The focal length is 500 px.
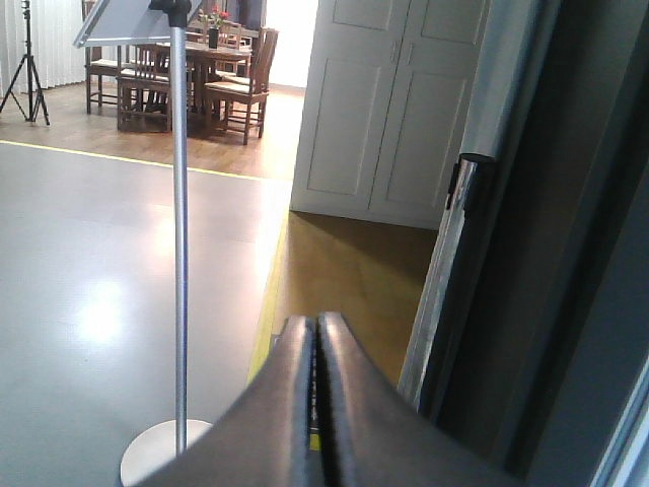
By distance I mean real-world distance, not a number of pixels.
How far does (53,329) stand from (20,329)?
0.099 m

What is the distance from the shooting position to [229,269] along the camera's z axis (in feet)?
7.470

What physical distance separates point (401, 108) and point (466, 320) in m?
2.122

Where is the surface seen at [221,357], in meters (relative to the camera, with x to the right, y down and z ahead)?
(-0.300, 0.453, 1.672)

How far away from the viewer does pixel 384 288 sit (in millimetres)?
2335

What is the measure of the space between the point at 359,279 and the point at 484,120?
1460mm

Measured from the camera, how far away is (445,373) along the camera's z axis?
40.58 inches

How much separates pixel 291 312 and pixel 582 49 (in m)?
1.457

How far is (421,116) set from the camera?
297.7 cm

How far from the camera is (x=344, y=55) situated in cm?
282.3

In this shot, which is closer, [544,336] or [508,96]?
[544,336]

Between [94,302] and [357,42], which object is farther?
[357,42]

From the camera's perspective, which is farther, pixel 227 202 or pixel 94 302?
pixel 227 202

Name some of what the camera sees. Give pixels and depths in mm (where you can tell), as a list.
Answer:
- dining table (203, 52)
- metal pole (181, 255): 1003 mm

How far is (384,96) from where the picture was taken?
292.0 cm

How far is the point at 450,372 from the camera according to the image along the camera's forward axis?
1.041 metres

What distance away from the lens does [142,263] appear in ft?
7.197

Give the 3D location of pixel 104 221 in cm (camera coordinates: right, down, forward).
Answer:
(-105.8, -0.3, 257.2)
